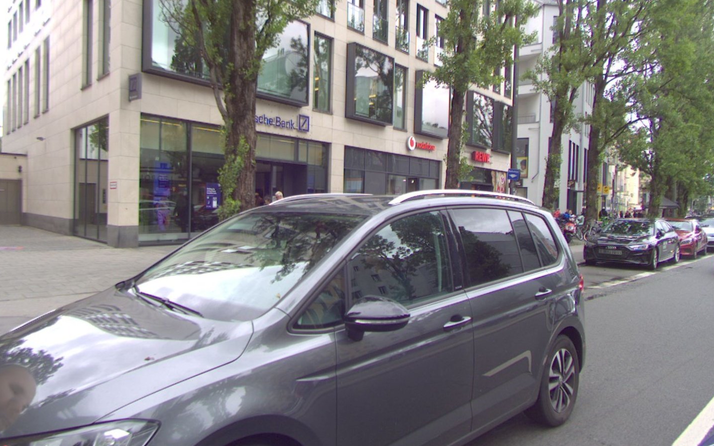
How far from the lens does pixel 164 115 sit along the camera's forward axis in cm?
1495

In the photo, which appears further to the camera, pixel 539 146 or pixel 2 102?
pixel 539 146

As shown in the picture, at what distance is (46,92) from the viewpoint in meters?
21.1

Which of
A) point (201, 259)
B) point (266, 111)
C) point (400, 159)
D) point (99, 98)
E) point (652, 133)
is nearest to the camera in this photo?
point (201, 259)

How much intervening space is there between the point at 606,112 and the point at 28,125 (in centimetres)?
2916

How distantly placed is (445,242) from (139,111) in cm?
1348

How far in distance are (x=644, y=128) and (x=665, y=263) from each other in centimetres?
2778

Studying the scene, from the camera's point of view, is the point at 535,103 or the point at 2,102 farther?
the point at 535,103

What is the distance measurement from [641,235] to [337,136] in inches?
452

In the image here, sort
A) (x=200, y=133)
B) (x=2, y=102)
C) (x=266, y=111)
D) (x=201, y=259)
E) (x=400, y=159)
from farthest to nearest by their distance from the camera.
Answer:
(x=2, y=102), (x=400, y=159), (x=266, y=111), (x=200, y=133), (x=201, y=259)

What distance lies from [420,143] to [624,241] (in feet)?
42.6

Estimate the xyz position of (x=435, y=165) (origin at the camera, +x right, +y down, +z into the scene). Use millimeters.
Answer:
(4317, -3080, 28211)

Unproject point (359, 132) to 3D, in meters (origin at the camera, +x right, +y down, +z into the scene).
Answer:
(0.09, -3.95, 22.48)

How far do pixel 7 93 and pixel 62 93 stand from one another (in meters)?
14.0

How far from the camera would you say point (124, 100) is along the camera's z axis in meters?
13.7

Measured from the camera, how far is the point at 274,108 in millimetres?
18339

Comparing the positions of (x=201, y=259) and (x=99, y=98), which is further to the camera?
(x=99, y=98)

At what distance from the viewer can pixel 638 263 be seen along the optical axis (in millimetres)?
15512

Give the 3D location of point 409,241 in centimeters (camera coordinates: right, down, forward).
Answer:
(31, 11, 308)

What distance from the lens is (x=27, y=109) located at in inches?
958

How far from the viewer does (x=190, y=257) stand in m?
3.25

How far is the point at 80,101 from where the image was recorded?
54.0 ft

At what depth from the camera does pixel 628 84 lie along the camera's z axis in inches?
1064
